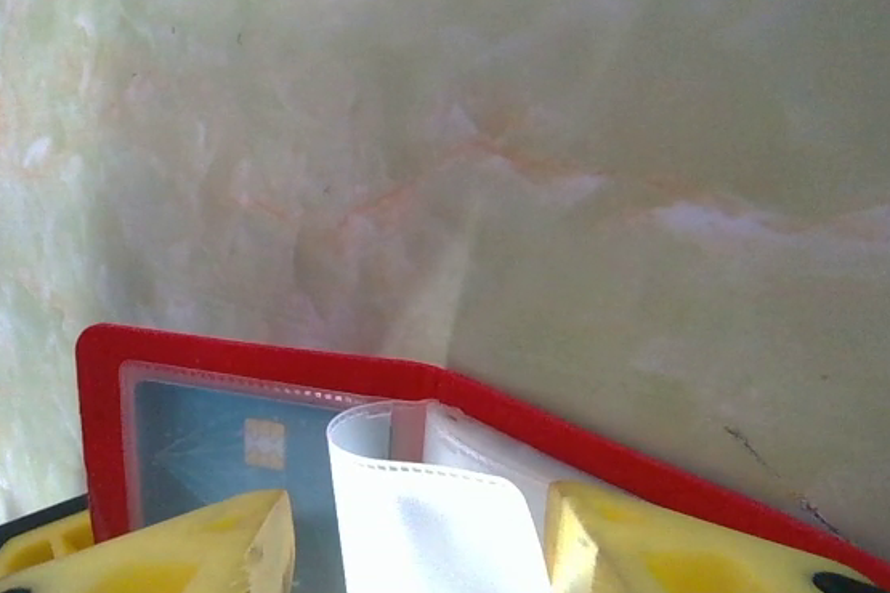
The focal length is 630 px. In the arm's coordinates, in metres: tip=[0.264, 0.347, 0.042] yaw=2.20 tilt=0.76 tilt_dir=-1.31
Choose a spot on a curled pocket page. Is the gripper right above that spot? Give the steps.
Curled pocket page: at (446, 579)
Going straight down, the gripper lands at: (444, 499)
Error right in the picture ≈ 0.001 m
Error up in the picture ≈ -0.013 m
Picture right, in the arm's axes = (cos(yaw), sin(yaw)) = (cos(2.20), sin(2.20)) = (-0.589, 0.808)
Picture up, in the arm's axes = (-sin(yaw), cos(yaw)) = (-0.808, -0.589)
Move = error right × picture right + error up × picture up = 0.001 × (-0.589, 0.808) + (-0.013) × (-0.808, -0.589) = (0.010, 0.008) m
New position = tip + move = (0.264, 0.347) + (0.010, 0.008) = (0.274, 0.355) m
Length of the move = √(0.010² + 0.008²) = 0.013 m
Lined up (within 0.02 m)? 0.013 < 0.02, so yes
